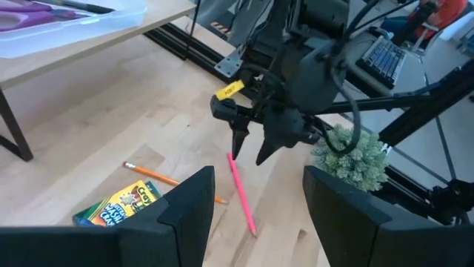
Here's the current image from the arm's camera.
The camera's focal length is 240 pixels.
Prompt: Moving a pointer rightward across the image, is the pink pen at (239, 185) reached after the orange pencil at (141, 170)?
Response: yes

Prompt: To tow the pink pen at (239, 185) farther from the orange pencil at (141, 170), which way should the robot drag it, left or right?
Response: right

